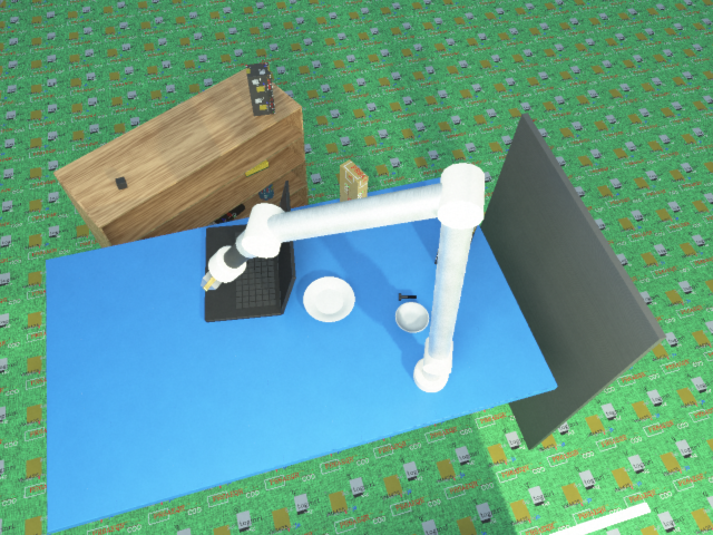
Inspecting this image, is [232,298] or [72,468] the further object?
[232,298]

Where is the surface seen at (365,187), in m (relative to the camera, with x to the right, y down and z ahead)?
(0.028, -0.237, 1.675)

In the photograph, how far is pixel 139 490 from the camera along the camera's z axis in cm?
134.8

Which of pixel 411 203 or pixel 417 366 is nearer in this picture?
pixel 411 203

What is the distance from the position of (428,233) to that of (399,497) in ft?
3.55

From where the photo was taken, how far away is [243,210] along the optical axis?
2.48 m

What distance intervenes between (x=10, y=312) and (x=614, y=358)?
248.0cm

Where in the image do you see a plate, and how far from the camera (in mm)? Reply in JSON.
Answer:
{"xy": [329, 299], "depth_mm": 1628}

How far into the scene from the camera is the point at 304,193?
264.8cm

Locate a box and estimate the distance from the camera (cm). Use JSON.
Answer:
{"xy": [352, 182], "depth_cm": 165.0}

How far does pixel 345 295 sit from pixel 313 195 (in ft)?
4.61

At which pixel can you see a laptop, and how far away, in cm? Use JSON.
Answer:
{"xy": [257, 280], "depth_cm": 164.4}

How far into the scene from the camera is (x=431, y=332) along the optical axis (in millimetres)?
1259

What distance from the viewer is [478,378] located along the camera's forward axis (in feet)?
4.98

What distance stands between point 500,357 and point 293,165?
1299 millimetres

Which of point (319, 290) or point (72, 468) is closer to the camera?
point (72, 468)

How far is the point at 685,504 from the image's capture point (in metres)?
2.20

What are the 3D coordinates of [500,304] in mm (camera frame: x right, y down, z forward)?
(419, 108, 1638)

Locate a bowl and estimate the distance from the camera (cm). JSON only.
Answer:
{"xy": [412, 317], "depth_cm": 160.5}

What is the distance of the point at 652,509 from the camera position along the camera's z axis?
2183mm

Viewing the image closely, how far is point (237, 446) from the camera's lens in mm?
1408
